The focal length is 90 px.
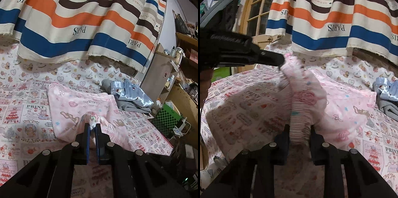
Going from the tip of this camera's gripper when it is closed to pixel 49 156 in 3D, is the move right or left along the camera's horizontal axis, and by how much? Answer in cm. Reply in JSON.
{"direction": "left", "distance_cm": 2.6}

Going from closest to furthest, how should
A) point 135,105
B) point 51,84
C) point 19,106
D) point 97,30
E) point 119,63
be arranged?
point 19,106
point 51,84
point 97,30
point 135,105
point 119,63

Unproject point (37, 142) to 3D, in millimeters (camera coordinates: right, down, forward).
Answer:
(-119, 85, 139)

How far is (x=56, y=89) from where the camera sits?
28.7 centimetres

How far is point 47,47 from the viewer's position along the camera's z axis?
0.268 meters

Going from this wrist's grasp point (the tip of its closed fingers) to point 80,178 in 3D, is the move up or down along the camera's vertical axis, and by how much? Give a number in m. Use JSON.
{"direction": "down", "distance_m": 0.102}

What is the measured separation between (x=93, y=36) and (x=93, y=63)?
0.154 metres

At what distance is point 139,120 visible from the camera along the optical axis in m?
0.429

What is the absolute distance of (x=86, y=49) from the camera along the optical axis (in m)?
0.409

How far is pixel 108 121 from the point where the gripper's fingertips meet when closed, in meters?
0.172

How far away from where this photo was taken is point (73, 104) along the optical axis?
0.950ft

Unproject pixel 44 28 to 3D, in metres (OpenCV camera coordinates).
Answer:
(-0.181, -0.251, 0.214)

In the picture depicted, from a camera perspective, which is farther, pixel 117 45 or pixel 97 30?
pixel 117 45

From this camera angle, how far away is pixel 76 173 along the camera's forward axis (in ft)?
0.402

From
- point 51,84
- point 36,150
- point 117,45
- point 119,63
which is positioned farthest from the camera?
point 119,63

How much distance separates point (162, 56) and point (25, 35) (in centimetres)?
90.7

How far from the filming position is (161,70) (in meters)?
0.616

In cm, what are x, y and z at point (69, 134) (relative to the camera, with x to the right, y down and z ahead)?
(-6.1, 7.4, 17.8)

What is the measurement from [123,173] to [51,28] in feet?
1.378

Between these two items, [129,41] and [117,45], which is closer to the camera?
[117,45]

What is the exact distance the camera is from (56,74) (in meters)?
0.420

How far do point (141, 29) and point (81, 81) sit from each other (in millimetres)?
537

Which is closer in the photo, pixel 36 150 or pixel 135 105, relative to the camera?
pixel 36 150

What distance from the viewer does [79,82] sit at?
0.510 meters

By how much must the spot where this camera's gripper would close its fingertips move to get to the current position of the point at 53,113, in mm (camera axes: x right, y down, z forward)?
(-107, -2, 95)

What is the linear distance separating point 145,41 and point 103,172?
698mm

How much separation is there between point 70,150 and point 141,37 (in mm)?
677
